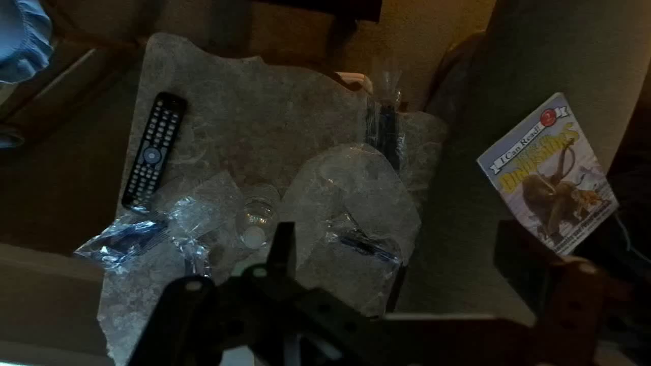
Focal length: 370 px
Locate a remote with one point.
x=154, y=153
